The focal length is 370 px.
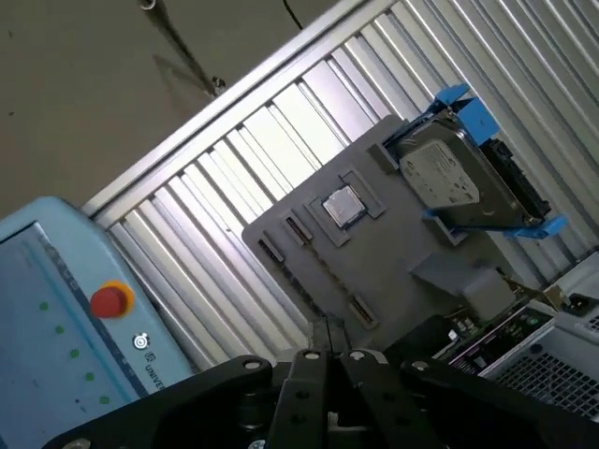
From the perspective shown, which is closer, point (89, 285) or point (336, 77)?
point (89, 285)

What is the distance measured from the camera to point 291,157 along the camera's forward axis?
1.281 ft

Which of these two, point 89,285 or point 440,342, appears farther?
point 89,285

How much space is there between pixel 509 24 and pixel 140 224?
1.460ft

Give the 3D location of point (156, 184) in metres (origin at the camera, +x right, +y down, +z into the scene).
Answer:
(-0.151, -0.047, 0.389)

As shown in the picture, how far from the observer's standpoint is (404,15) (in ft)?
1.268

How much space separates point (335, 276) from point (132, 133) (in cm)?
103.8

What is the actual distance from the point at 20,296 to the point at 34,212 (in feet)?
0.283

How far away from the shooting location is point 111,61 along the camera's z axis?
3.821ft

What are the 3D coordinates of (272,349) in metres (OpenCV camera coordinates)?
(-0.030, 0.130, 0.398)

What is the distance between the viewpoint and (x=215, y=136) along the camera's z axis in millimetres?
388

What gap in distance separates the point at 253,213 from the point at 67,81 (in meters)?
1.133

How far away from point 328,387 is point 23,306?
1.280 feet

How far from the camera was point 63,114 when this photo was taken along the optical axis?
117.3cm

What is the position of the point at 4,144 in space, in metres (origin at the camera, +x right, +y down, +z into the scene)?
(-0.954, -0.272, 1.178)

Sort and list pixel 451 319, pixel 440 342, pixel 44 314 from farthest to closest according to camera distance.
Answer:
pixel 44 314
pixel 451 319
pixel 440 342

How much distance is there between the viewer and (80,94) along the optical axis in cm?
116.9

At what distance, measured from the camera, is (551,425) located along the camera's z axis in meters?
0.079

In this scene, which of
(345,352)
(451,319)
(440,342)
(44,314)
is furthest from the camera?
(44,314)

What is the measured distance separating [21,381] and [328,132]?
40.2 centimetres

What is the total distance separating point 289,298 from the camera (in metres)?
0.390

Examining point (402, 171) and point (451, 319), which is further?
point (402, 171)

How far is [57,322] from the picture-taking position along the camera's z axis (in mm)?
365
